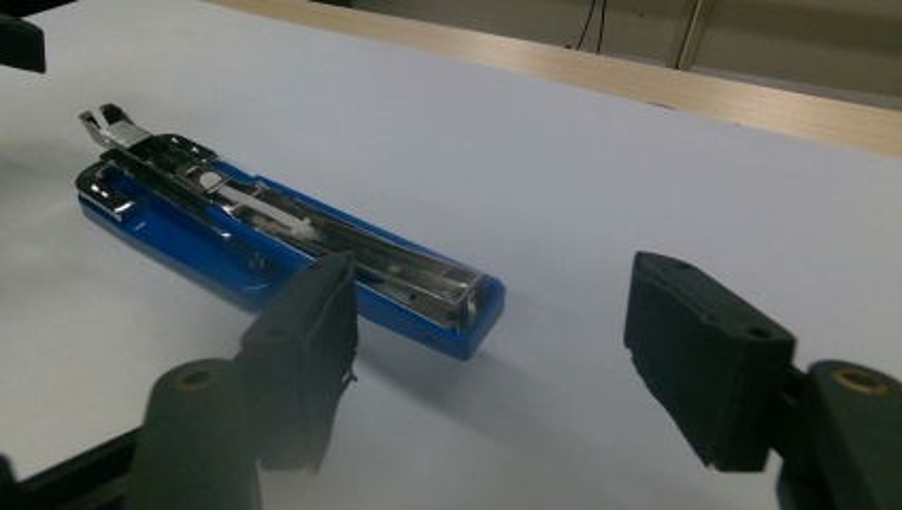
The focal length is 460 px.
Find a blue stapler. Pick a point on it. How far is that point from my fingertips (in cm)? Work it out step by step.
Where the fingertips would meet: pixel (486, 289), depth ≈ 11.2 cm
Blue stapler: pixel (230, 228), depth ≈ 16.7 cm
Ahead = object depth - fingertip depth = 16.7 - 11.2 = 5.5 cm
Right of the fingertips ≈ -8.8 cm
Down from the fingertips ≈ -1.8 cm
Straight-line distance = sqrt(ahead^2 + right^2 + down^2) = sqrt(5.5^2 + (-8.8)^2 + (-1.8)^2) = 10.5 cm
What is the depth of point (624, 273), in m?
0.181
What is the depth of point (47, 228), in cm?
21.4
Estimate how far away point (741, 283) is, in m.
0.175
